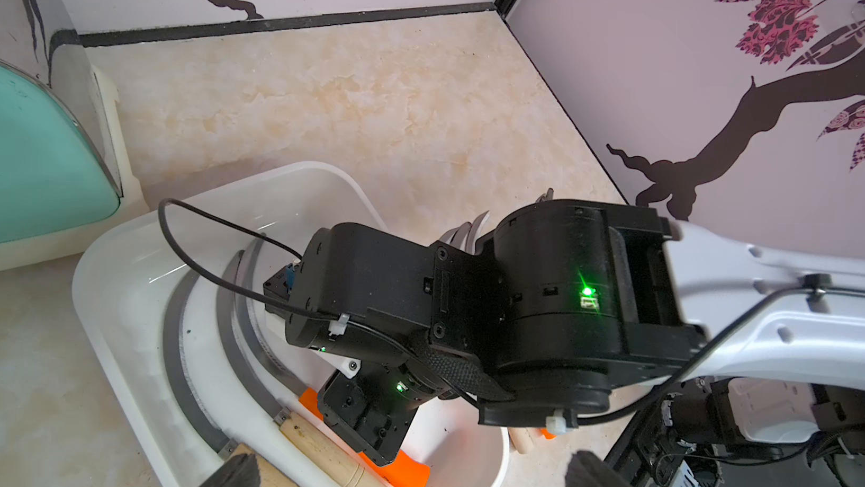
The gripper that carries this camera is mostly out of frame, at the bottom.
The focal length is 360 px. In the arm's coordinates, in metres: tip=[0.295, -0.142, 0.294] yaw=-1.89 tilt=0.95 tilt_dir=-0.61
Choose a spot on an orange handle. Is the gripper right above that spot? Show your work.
Orange handle: at (403, 473)
Going straight down, the gripper lands at: (299, 452)
Offset right in the picture ≈ 0.096 m
Offset up in the picture ≈ -0.017 m
Picture right, in the arm's axes = (cos(yaw), sin(yaw)) = (cos(-1.89), sin(-1.89)) = (-0.314, -0.949)
Picture up, in the arm's axes = (-sin(yaw), cos(yaw)) = (0.949, -0.314)
Move = offset right * picture right + offset up * picture up = 0.096 * (-0.314, -0.949) + (-0.017) * (0.949, -0.314) = (-0.046, -0.086) m
New position = tip + move = (0.295, -0.142) + (-0.046, -0.086) = (0.249, -0.228) m
Distance to move = sqrt((-0.046)^2 + (-0.086)^2) = 0.098 m
Lined up (within 0.02 m)? 0.098 >= 0.02, so no
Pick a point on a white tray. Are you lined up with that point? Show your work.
White tray: at (300, 197)
Going straight down, the gripper lands at: (299, 452)
Offset right in the picture ≈ -0.030 m
Offset up in the picture ≈ 0.234 m
Picture right, in the arm's axes = (cos(yaw), sin(yaw)) = (cos(-1.89), sin(-1.89)) = (-0.314, -0.949)
Picture up, in the arm's axes = (-sin(yaw), cos(yaw)) = (0.949, -0.314)
Move = offset right * picture right + offset up * picture up = -0.030 * (-0.314, -0.949) + 0.234 * (0.949, -0.314) = (0.231, -0.045) m
New position = tip + move = (0.295, -0.142) + (0.231, -0.045) = (0.526, -0.187) m
Distance to move = sqrt(0.231^2 + (-0.045)^2) = 0.235 m
Lined up (within 0.02 m)? 0.235 >= 0.02, so no
